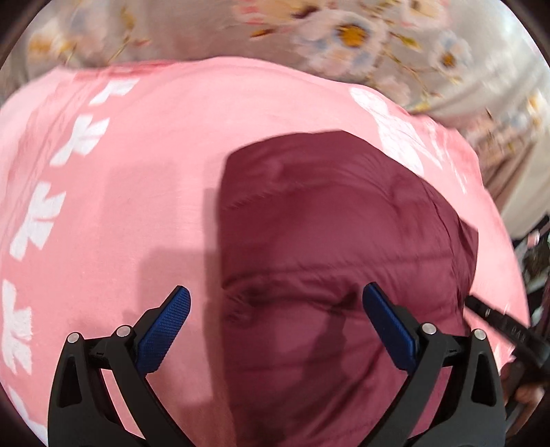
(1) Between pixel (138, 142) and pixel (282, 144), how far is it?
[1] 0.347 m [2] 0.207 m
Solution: [2] 0.207 m
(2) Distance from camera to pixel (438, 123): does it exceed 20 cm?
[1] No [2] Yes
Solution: [2] Yes
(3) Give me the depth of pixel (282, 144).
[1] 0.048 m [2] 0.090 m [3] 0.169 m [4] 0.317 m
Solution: [3] 0.169 m
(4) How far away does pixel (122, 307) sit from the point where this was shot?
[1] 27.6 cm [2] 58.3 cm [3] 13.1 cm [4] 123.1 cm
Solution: [3] 13.1 cm
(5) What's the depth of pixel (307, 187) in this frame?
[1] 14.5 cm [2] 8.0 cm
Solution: [1] 14.5 cm
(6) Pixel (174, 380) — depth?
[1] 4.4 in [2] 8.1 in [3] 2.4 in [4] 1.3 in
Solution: [1] 4.4 in
